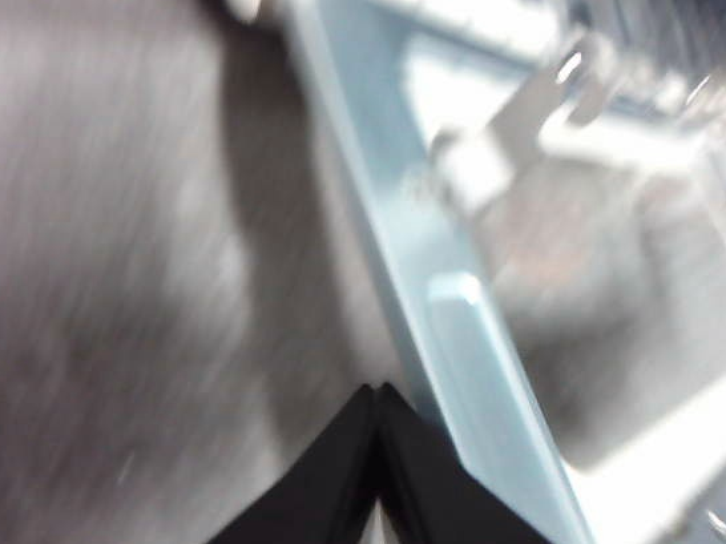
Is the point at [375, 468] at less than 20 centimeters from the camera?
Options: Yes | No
Yes
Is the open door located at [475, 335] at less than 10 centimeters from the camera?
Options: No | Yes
No
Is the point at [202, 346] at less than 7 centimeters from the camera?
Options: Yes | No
No
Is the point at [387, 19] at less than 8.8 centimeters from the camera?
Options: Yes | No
No
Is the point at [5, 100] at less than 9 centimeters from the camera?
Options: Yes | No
No
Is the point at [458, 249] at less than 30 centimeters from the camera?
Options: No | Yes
Yes
